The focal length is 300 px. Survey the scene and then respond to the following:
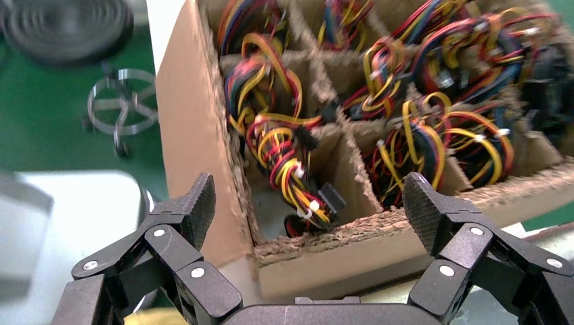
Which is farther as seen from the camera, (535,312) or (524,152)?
(524,152)

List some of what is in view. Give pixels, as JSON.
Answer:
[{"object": "power supply", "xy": [269, 215]}]

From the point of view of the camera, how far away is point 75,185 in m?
0.952

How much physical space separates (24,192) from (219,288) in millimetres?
1069

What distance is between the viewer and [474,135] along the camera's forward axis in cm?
25.7

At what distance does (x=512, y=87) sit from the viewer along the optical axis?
30.1 centimetres

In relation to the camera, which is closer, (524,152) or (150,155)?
(524,152)

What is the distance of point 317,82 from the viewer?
0.269 m

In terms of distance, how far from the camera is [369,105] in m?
0.263

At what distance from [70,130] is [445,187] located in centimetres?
148.7

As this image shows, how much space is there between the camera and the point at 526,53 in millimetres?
296

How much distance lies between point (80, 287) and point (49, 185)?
1114mm

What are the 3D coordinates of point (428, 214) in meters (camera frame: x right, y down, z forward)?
(0.057, 0.020, 0.120)

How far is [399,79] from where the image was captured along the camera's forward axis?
25.7 centimetres

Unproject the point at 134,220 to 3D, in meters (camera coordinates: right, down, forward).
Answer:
(-0.484, 0.171, 0.918)

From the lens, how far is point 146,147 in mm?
1260

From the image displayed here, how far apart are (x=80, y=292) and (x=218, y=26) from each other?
0.920ft

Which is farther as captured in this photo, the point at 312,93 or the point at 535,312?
the point at 312,93
